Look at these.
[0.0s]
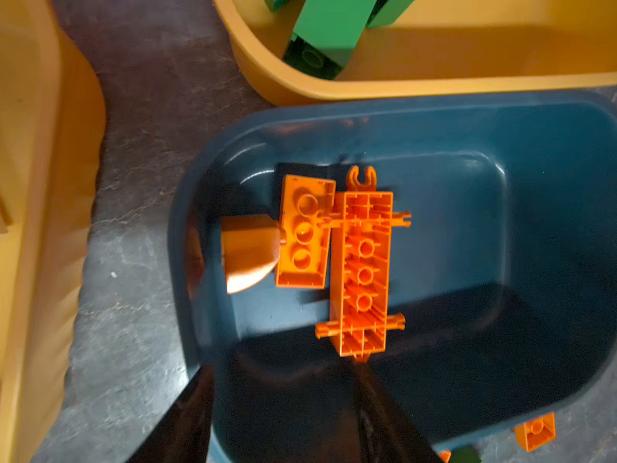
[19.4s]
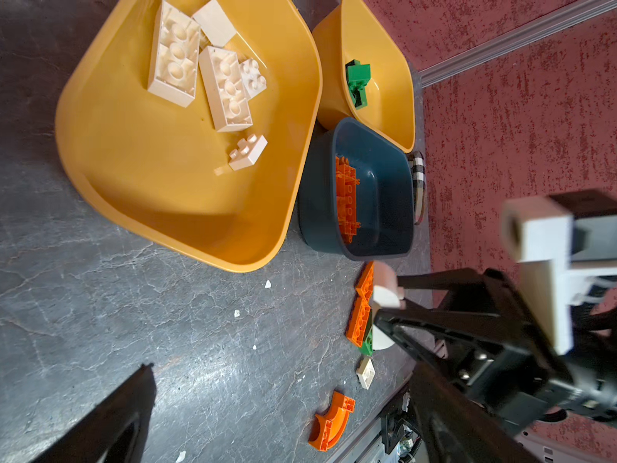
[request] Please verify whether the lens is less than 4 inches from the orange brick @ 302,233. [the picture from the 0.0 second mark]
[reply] no
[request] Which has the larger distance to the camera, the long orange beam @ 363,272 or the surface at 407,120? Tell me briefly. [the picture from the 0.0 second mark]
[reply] The long orange beam @ 363,272 is further away.
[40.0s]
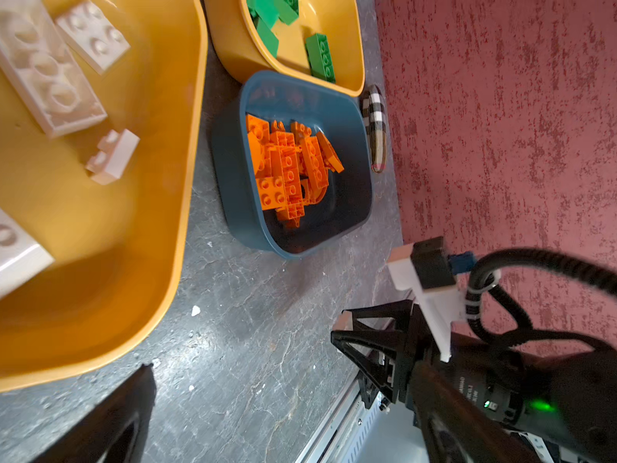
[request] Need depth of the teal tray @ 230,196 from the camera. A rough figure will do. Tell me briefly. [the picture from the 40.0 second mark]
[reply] Somewhere near 9 inches.
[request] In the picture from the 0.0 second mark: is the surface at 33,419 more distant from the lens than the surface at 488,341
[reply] no
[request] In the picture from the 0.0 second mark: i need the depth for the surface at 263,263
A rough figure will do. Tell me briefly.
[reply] Around 5 inches.
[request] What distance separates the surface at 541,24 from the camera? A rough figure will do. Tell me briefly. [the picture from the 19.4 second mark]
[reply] Roughly 25 inches.
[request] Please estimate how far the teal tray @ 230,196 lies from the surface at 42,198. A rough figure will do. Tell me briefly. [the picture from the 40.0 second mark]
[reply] Around 5 inches.
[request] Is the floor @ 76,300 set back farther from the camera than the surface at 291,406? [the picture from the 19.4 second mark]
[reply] no
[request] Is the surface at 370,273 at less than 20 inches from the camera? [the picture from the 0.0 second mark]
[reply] yes
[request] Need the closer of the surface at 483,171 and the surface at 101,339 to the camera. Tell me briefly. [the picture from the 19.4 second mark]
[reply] the surface at 101,339
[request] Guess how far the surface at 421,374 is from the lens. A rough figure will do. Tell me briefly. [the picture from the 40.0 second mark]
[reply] It's 4 inches away.
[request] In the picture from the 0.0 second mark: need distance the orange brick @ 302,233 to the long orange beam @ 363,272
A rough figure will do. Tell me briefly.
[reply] That's roughly 2 inches.
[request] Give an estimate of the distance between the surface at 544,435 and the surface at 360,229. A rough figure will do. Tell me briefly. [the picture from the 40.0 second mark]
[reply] Estimated: 14 inches.
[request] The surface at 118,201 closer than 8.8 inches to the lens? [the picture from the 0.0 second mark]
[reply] yes
